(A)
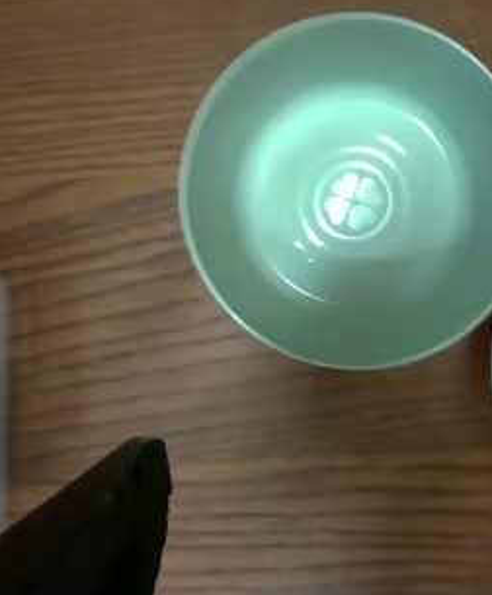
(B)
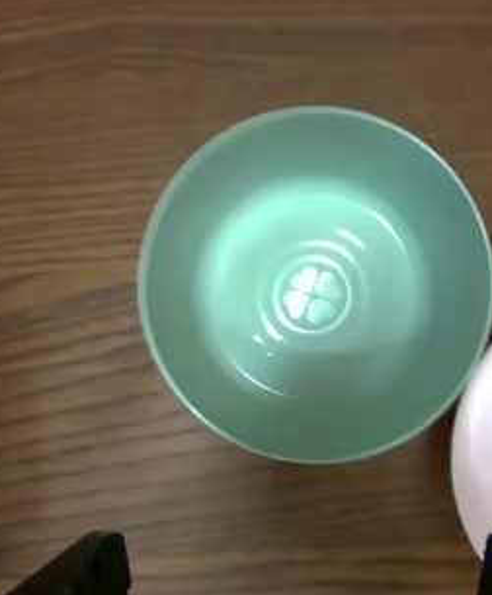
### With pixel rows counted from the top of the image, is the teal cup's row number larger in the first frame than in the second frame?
No

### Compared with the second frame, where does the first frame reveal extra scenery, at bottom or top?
Bottom

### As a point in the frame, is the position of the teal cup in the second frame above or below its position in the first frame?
Below

